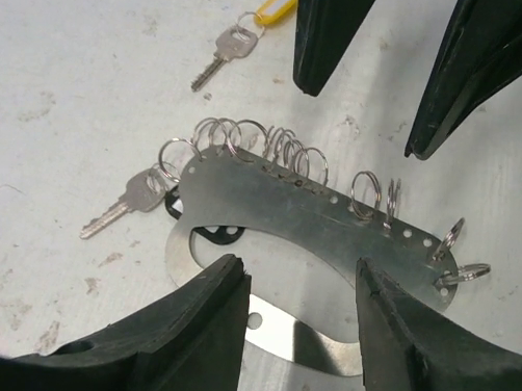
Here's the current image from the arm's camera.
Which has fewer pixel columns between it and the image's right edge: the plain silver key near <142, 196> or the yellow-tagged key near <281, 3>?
the yellow-tagged key
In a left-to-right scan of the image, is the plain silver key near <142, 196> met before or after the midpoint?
before
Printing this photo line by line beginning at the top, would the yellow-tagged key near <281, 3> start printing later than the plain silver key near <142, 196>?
no
